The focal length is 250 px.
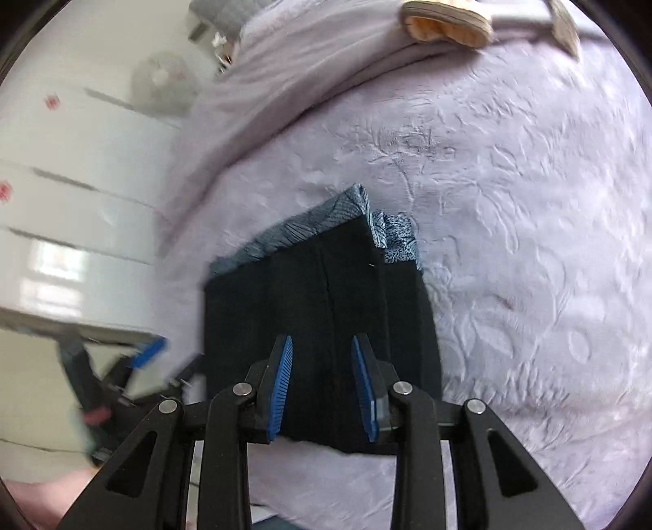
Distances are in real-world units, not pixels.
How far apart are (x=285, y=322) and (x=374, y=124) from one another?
233 mm

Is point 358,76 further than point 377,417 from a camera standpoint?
Yes

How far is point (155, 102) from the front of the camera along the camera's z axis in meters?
1.191

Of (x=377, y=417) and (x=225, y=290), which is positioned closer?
(x=377, y=417)

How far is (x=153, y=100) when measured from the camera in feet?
3.815

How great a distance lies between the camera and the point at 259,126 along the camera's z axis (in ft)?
1.182

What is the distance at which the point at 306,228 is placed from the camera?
0.197 metres

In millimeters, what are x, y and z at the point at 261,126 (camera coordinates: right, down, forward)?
(-100, -254, 359)

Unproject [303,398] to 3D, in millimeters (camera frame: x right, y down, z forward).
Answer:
(-13, 94, 178)

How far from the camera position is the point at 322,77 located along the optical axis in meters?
0.288

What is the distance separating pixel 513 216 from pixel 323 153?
0.756 ft

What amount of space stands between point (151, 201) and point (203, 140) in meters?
1.110

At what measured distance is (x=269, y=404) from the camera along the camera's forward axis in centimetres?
7.5

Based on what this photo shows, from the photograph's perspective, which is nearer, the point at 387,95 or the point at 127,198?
the point at 387,95

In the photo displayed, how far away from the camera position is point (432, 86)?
0.688 ft

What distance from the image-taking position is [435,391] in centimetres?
14.9

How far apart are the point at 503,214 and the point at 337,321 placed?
163 millimetres

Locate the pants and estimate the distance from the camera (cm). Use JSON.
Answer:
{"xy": [318, 318], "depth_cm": 18.3}
